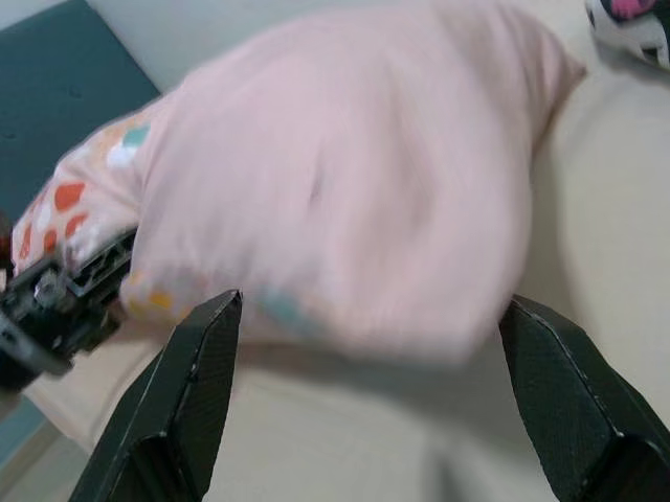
From the lens, the spot at pixel [225, 403] is about 8.9 cm away.
The real-world distance between the spot at pixel [644, 433] and the spot at pixel [225, 403] is approximately 7.4 cm.
In this photo, of the spot at pixel [104, 201] and the spot at pixel [560, 439], the more distant one is the spot at pixel [104, 201].
Subtracting the depth of the spot at pixel [644, 433] from that of the spot at pixel [345, 384] gives 17.9 cm.
Measured in 3D, the distance from the spot at pixel [426, 485] to the spot at pixel [345, 384] is 7.4 cm.
Out of the spot at pixel [426, 485] and the spot at pixel [170, 486], the one further from the camera is the spot at pixel [426, 485].
The spot at pixel [170, 486] and the spot at pixel [104, 201] sit about 25.7 cm from each other.
